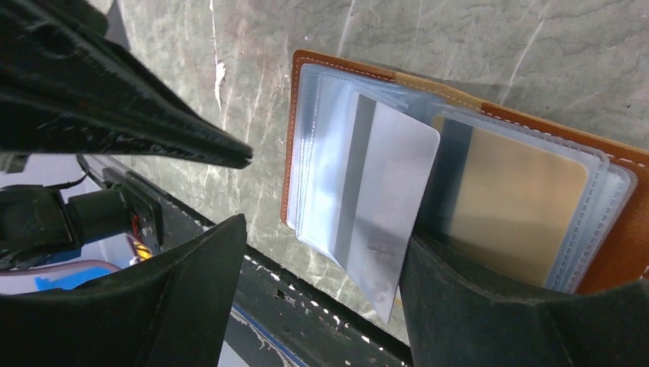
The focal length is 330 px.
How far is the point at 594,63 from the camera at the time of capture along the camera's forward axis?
9.5 centimetres

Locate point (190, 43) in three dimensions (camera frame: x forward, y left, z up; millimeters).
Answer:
(251, 107, 106)

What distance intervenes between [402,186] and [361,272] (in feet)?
0.165

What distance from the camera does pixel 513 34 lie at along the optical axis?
10.7cm

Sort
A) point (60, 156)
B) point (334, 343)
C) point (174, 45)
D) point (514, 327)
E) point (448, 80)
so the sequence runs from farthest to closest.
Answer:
point (60, 156), point (174, 45), point (334, 343), point (448, 80), point (514, 327)

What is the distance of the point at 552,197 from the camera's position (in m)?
0.099

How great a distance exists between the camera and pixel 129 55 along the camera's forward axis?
0.147 m

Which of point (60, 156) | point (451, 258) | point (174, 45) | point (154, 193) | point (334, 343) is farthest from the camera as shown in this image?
point (60, 156)

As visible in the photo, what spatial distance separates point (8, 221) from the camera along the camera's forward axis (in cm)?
33.2

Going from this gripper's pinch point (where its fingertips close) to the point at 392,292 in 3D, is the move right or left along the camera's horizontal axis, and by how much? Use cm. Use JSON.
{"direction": "right", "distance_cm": 3.1}

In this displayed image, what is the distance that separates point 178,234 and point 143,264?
0.297 m

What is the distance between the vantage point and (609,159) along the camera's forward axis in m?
0.093

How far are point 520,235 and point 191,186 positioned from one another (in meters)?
0.280

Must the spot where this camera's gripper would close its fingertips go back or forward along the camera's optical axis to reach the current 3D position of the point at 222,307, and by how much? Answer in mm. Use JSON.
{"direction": "back", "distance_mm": 31}

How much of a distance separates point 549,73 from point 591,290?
68 mm

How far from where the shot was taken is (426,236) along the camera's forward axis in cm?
11.4

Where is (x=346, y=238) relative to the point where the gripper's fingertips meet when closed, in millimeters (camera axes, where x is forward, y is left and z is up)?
(8, -13, -8)

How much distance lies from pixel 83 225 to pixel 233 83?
0.991 ft

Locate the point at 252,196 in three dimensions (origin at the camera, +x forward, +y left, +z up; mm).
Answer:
(240, 56, -10)

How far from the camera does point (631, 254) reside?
0.094m

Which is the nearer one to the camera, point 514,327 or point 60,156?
point 514,327

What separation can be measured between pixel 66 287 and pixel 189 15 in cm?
55.1

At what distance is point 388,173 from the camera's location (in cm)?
12.6

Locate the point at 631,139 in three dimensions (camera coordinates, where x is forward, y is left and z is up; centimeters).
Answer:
(9.3, -8.5, 1.2)

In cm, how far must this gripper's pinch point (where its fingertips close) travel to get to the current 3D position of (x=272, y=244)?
9.7

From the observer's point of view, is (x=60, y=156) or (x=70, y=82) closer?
(x=70, y=82)
